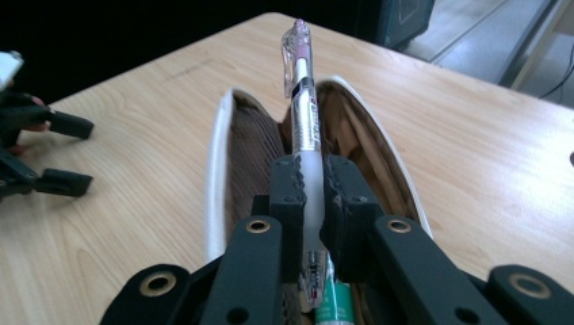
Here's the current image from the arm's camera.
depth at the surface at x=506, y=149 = 0.302 metres.
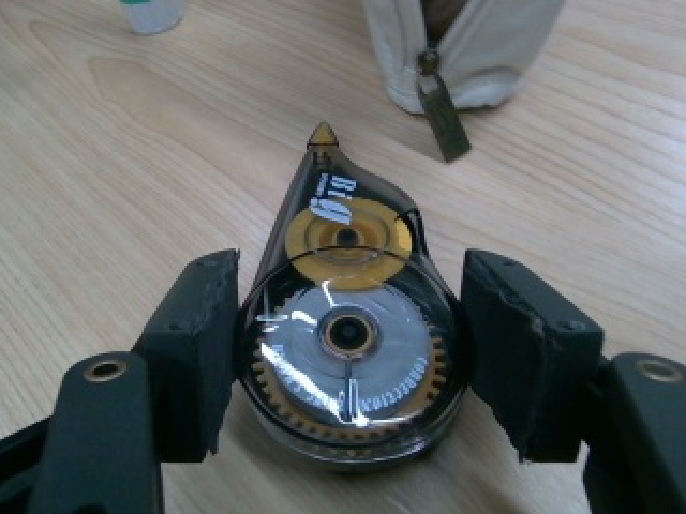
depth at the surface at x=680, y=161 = 0.139 metres.
